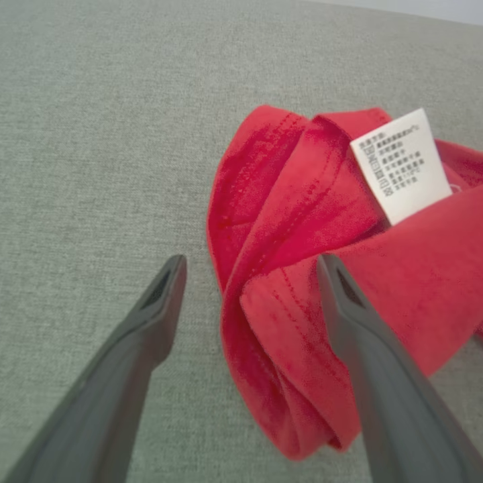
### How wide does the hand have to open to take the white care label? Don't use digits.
Three centimetres

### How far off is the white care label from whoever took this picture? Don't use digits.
Eleven centimetres

